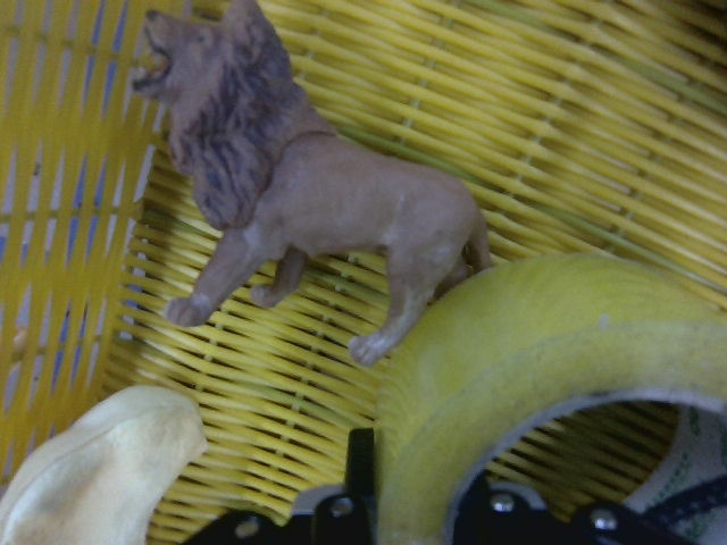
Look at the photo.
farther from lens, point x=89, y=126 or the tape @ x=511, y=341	Point x=89, y=126
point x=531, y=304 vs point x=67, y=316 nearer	Point x=531, y=304
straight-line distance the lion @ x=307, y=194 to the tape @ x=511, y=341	2.3 inches
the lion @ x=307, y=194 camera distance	5.0 inches
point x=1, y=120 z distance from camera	4.8 inches
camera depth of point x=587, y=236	6.1 inches
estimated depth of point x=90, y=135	5.6 inches
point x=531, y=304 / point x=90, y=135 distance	4.8 inches
